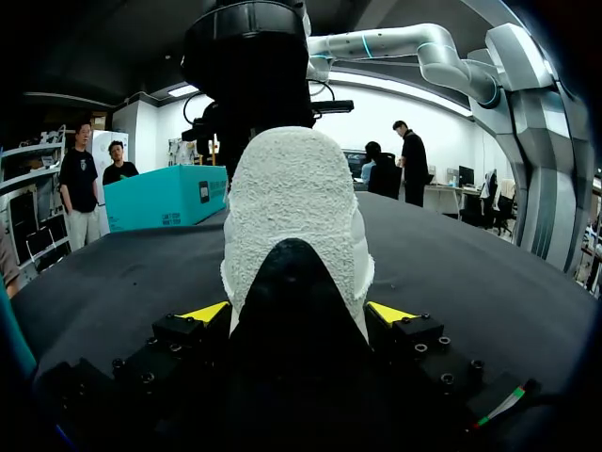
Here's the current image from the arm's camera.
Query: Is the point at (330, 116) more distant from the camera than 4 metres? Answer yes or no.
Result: No
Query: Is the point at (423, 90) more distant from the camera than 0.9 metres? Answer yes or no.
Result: Yes
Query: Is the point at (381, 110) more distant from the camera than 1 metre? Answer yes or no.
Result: Yes
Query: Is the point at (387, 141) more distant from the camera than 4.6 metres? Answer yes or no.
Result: No
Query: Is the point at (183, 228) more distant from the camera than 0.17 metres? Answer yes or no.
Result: Yes
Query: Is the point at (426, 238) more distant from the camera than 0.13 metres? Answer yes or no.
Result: Yes
